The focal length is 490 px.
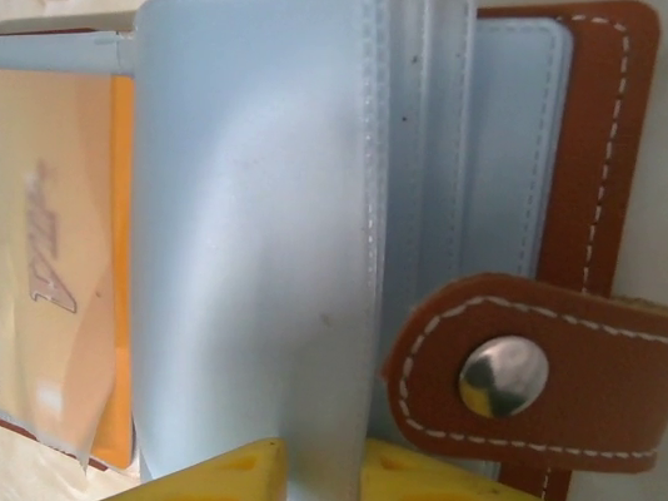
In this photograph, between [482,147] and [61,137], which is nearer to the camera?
[482,147]

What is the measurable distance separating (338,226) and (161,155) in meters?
0.035

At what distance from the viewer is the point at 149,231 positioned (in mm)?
91

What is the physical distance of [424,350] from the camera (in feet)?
0.216

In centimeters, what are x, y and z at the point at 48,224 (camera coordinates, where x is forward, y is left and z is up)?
(10.8, 6.4, 0.6)

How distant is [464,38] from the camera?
0.073 metres

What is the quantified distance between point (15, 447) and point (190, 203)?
117 millimetres

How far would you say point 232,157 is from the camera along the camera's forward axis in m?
0.079

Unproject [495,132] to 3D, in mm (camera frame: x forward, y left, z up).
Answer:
(75, -24, 18)

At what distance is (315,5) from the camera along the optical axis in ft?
0.228

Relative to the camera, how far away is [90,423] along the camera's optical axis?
0.367 ft

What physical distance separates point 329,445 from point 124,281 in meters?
0.054

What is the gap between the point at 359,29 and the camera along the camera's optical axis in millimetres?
68

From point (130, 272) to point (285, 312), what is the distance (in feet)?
0.123

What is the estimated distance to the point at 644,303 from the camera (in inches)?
2.79

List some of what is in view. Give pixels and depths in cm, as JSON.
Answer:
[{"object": "orange card", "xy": [35, 258], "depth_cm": 11.2}, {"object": "card holder", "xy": [617, 158], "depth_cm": 7.2}]

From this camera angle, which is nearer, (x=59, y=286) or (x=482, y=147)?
(x=482, y=147)
